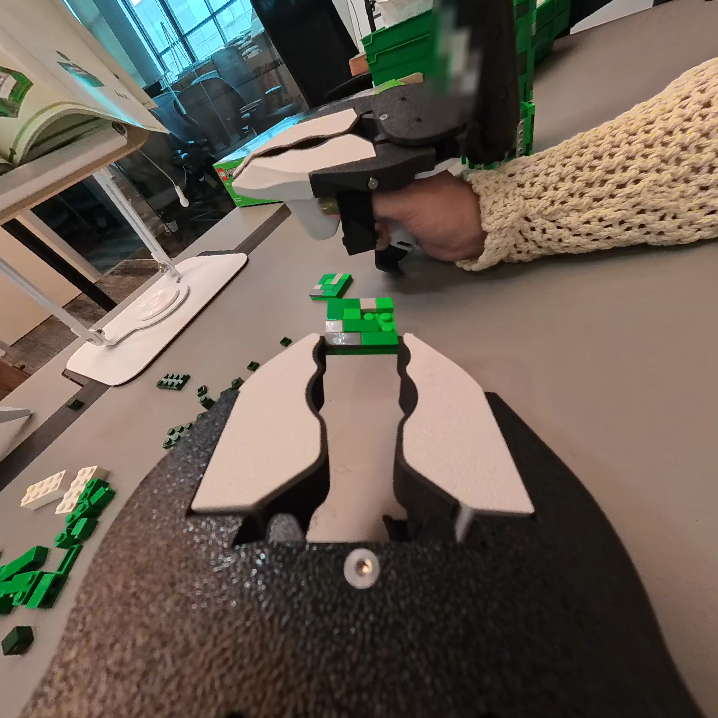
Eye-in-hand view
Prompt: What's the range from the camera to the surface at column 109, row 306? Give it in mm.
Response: 1263 millimeters

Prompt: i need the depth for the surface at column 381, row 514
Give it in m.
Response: 0.150 meters

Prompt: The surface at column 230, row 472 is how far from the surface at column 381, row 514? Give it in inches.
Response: 4.1 inches

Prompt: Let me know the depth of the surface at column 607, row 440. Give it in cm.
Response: 13.9 centimeters

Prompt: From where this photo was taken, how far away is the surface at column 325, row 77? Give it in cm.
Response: 121.2 centimeters

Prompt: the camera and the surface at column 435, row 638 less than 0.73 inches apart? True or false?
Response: false

